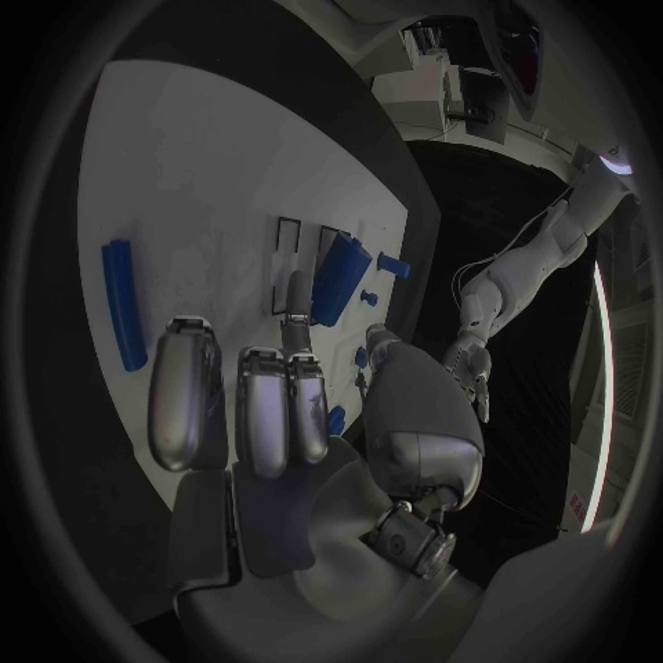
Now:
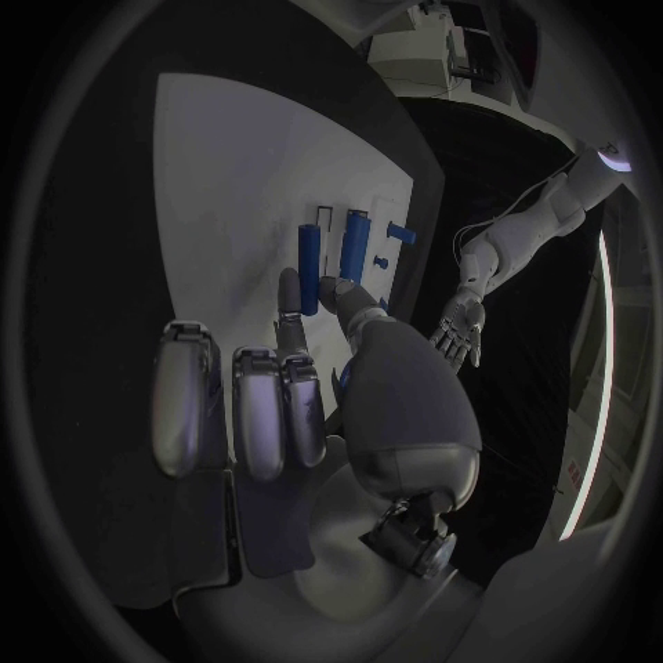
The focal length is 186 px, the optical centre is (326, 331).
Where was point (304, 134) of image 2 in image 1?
[271, 132]
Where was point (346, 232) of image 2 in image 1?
[320, 256]
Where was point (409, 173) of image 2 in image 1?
[403, 202]
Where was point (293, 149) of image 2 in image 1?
[254, 148]
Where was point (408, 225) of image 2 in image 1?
[402, 258]
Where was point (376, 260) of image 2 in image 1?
[363, 295]
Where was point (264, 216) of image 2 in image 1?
[209, 225]
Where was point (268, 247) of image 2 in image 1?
[214, 266]
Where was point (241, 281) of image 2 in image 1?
[175, 305]
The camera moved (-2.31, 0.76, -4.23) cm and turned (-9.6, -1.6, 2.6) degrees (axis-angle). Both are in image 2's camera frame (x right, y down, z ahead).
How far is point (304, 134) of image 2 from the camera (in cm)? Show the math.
Match in image 1: (271, 132)
Lens distortion: too large to triangulate
Depth by eye ≈ 12.2 cm
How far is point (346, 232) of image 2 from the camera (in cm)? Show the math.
Match in image 1: (320, 256)
Lens distortion: too large to triangulate
Depth by eye ≈ 17.9 cm
